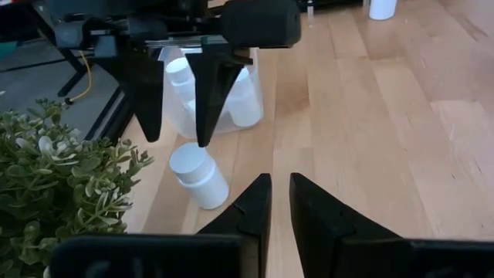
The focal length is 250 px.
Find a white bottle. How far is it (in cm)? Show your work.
Location: (193, 164)
Edges: (185, 187), (215, 163)
Apparent span = √((215 − 185)² + (187 − 163)²) = 38 px
Actual span ≈ 3.6 cm
Distance = focal length × actual span ÷ apparent span = 250 × 3.6 ÷ 38 = 23.7 cm
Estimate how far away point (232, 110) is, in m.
0.313
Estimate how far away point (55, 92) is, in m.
2.382
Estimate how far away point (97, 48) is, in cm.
18.7
